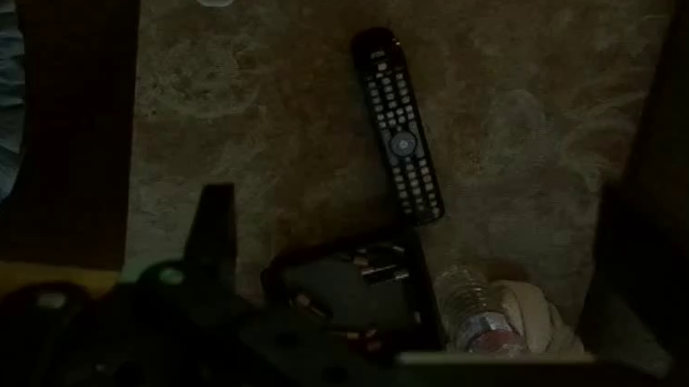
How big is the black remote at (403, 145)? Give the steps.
Real span ≈ 20.5 cm
Endpoints: (371, 29), (425, 222)
Apparent span = √((425 − 371)² + (222 − 29)²) = 200 px
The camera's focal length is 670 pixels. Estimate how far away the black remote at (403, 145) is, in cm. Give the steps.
Depth = focal length × real span / apparent span = 670 × 20.5 / 200 = 68.7 cm
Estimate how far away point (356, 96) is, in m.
0.693
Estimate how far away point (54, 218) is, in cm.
134.8
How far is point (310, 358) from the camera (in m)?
0.087
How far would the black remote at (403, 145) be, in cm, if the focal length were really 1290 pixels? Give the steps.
Depth = focal length × real span / apparent span = 1290 × 20.5 / 200 = 132.2 cm
